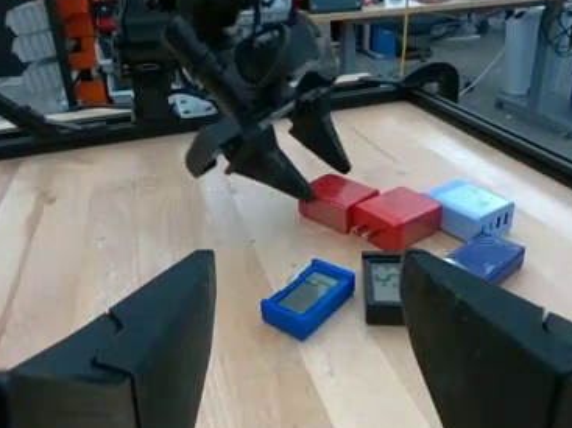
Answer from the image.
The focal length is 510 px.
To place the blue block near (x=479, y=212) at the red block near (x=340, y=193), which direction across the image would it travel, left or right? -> Left
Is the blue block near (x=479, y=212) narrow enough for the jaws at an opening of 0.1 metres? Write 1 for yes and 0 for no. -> 1
